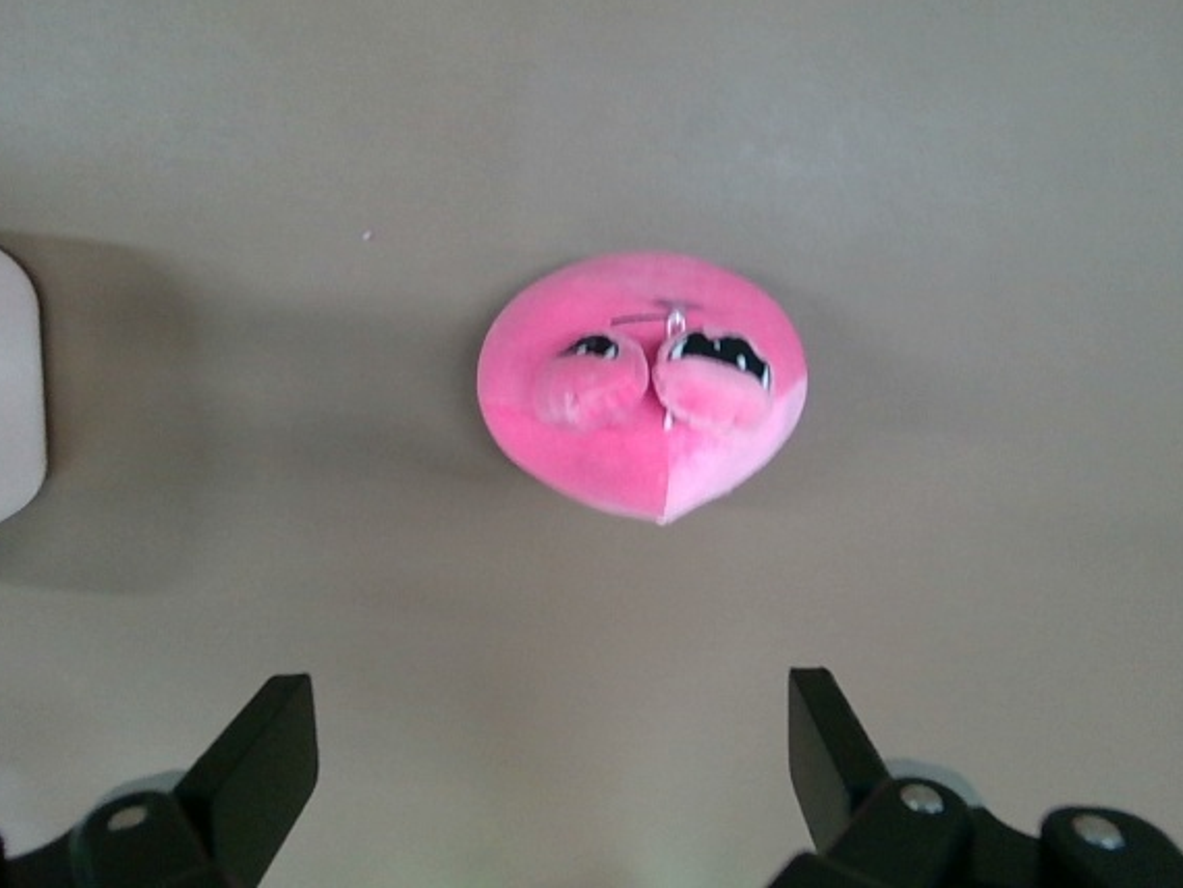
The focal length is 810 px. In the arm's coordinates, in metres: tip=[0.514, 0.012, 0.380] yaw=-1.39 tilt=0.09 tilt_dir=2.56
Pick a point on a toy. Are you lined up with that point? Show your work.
Toy: pixel (644, 393)
Spot straight below the gripper: (610, 426)
Gap right in the image ≈ 0.017 m
Gap up in the image ≈ 0.022 m
Image right, in the arm's axes = (cos(yaw), sin(yaw)) = (cos(-1.39), sin(-1.39)) = (0.180, -0.984)
Image up, in the arm's axes = (-sin(yaw), cos(yaw)) = (0.984, 0.180)
Move = gap right × image right + gap up × image up = 0.017 × (0.180, -0.984) + 0.022 × (0.984, 0.180) = (0.025, -0.013) m
Goal = tip + move = (0.514, 0.012) + (0.025, -0.013) = (0.539, -0.001) m
Length of the move = √(0.025² + (-0.013)²) = 0.028 m
Lined up (within 0.02 m)? 0.028 ≥ 0.02, so no
